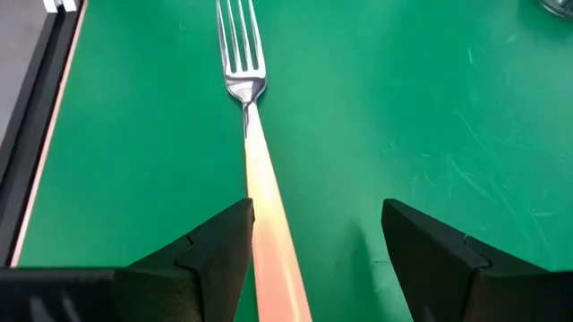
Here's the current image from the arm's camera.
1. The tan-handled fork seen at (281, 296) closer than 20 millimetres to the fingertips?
No
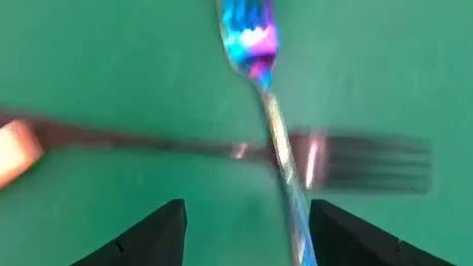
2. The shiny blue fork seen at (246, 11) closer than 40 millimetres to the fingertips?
No
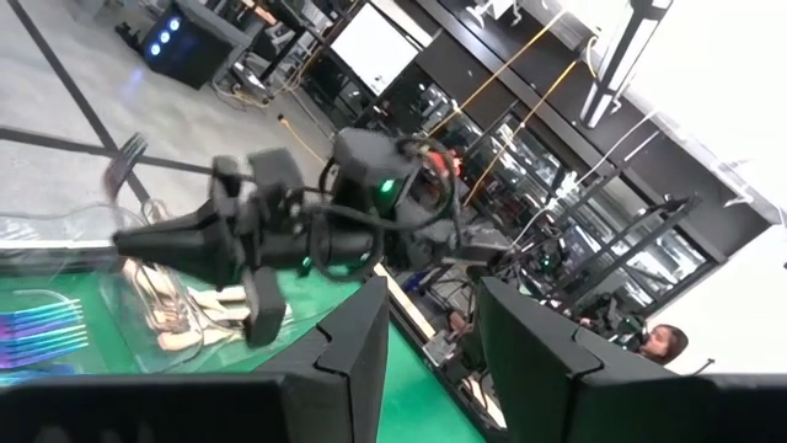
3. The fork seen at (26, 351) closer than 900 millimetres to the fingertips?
Yes
